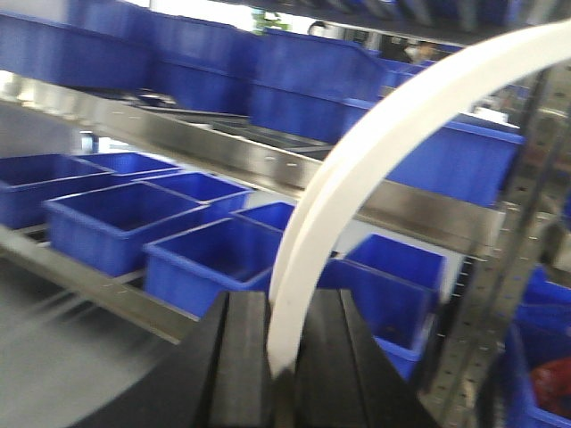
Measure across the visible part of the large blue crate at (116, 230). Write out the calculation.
True size ≈ 57.1 cm
Endpoints: (52, 244), (209, 211)
Apparent size = √((209 - 52)² + (244 - 211)²) = 160 px
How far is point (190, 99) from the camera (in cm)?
172.6
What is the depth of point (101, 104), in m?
1.26
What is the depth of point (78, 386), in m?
1.51
